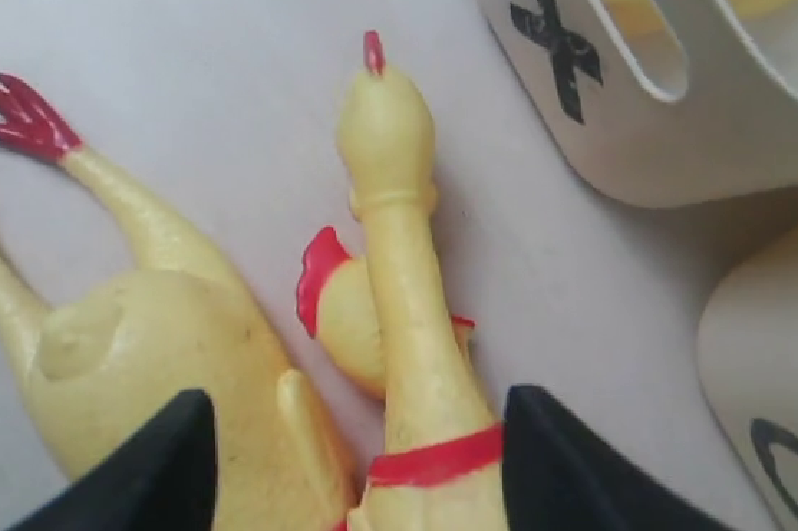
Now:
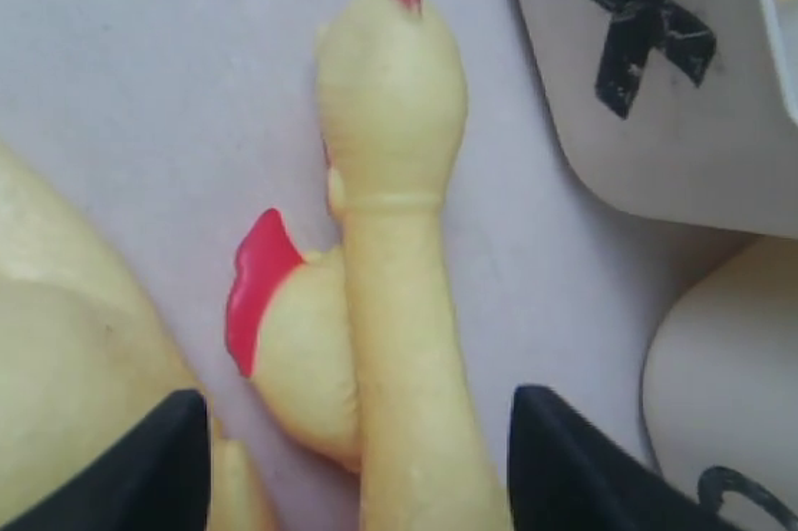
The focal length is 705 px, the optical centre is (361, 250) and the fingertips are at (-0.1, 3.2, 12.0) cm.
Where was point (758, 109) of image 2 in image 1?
[633, 91]
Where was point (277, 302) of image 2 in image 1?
[331, 284]
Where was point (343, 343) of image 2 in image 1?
[372, 308]
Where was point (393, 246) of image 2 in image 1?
[385, 228]
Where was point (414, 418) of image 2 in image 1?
[407, 343]
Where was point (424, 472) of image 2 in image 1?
[413, 379]
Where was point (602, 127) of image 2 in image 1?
[577, 136]
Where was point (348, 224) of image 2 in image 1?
[363, 221]
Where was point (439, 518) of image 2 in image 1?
[422, 407]
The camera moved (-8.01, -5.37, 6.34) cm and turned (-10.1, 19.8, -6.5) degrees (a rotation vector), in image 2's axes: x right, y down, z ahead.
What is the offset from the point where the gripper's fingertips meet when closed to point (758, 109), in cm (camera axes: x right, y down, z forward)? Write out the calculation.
Match in image 1: (633, 91)
Lens distortion: small
Without the rotation = (633, 91) rotated by (10.1, -19.8, 6.5) degrees = (406, -12)
Shift in x = 406 - 758 = -352 px
Pixels from centre = 406 - 361 = 45 px
Depth = (focal length * move right - pixels from centre * move ahead) / shift = (705 * (-8.01) - 45 * 6.34) / (-352) = (-5647.05 - 285.3) / (-352) = -5932.35 / (-352) = 16.9 cm
Right of the camera = (x - centre x) * depth / focal length = (758 - 361) * 16.9 / 705 = 9.5 cm
Down from the camera = (y - centre y) * depth / focal length = (109 - 250) * 16.9 / 705 = -3.4 cm
From the fingertips = (right, down, depth) - fingertips = (9.5, -3.4, 16.9) - (-0.1, 3.2, 12.0) = (9.6, -6.6, 4.9) cm
Between the fingers? no
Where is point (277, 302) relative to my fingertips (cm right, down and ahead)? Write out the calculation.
Match in image 1: (331, 284)
Lens distortion: small
Without the rotation = (331, 284) rotated by (10.1, -19.8, 6.5) degrees = (75, 137)
Shift in x = 75 - 277 = -202 px
Pixels from centre = 75 - 361 = -286 px
Depth = (focal length * move right - pixels from centre * move ahead) / shift = (705 * (-8.01) - (-286) * 6.34) / (-202) = (-5647.05 - (-1813.24)) / (-202) = -3833.81 / (-202) = 19.0 cm
Right of the camera = (x - centre x) * depth / focal length = (277 - 361) * 19.0 / 705 = -2.3 cm
Down from the camera = (y - centre y) * depth / focal length = (302 - 250) * 19.0 / 705 = 1.4 cm
From the fingertips = (right, down, depth) - fingertips = (-2.3, 1.4, 19.0) - (-0.1, 3.2, 12.0) = (-2.2, -1.8, 7.0) cm
Between the fingers? no
